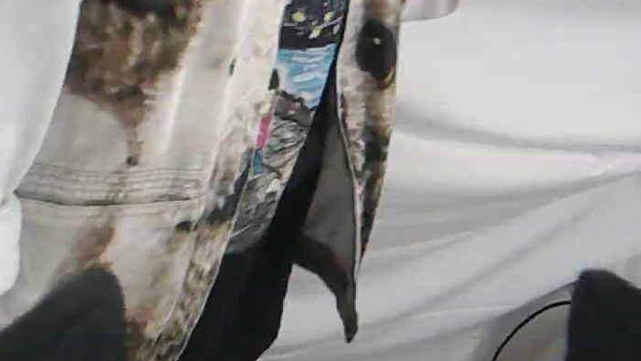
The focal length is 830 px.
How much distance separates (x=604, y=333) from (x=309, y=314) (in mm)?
1287

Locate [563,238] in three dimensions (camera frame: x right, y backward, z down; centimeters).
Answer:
(44.5, -152.0, 10.7)

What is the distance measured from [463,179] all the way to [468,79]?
0.173m

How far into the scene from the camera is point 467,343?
170.9 cm

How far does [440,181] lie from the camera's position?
1156 mm

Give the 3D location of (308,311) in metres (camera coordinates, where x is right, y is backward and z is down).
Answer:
(-0.019, -1.374, 0.214)

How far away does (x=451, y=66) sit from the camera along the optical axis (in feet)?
3.377

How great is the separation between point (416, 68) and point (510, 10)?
0.141 m

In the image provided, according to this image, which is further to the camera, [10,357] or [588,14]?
[588,14]

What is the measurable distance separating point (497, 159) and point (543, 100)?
0.352 feet

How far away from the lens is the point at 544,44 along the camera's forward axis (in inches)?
41.97

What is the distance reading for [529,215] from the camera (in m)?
1.440

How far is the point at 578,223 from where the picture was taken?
4.937ft

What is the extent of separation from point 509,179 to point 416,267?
0.277 meters

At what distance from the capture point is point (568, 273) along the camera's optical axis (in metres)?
1.575

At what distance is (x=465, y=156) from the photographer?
1.148 meters

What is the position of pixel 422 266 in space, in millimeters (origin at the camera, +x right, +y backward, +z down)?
(172, -1404, 145)

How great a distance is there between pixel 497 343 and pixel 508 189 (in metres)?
0.635

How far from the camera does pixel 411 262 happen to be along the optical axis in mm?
1393
